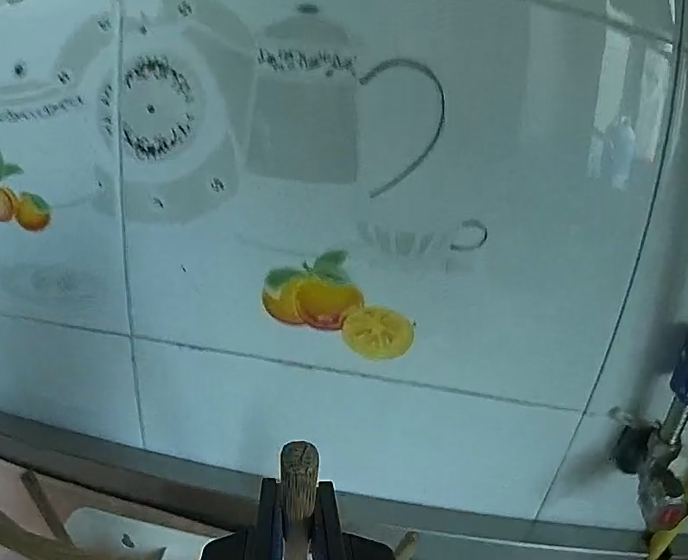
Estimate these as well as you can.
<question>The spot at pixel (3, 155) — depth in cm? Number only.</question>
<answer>32</answer>
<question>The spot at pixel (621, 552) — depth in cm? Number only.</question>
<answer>35</answer>
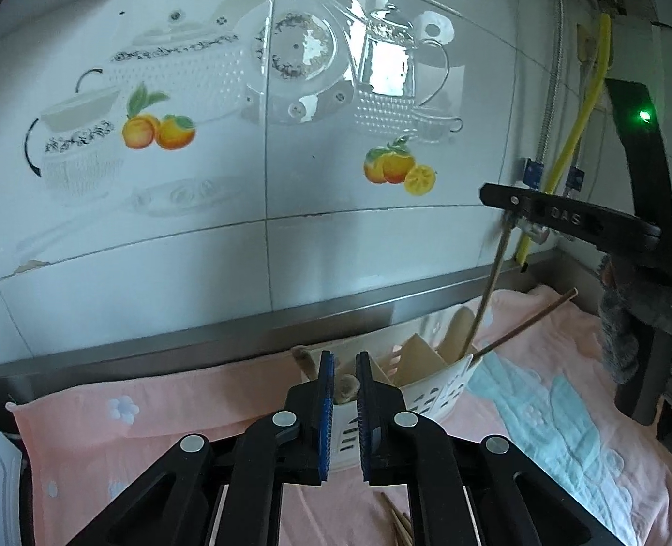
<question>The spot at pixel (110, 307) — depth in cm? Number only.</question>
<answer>24</answer>
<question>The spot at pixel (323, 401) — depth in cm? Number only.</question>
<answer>8</answer>
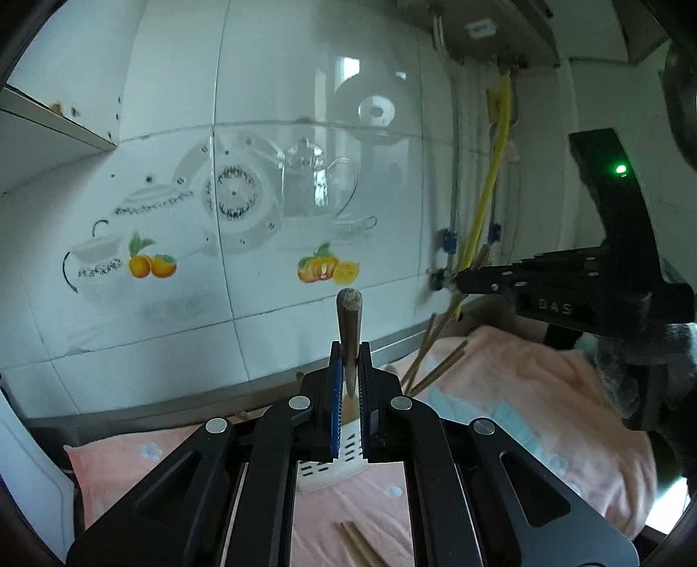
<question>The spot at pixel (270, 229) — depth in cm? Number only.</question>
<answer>33</answer>
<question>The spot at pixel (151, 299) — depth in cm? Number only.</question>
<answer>27</answer>
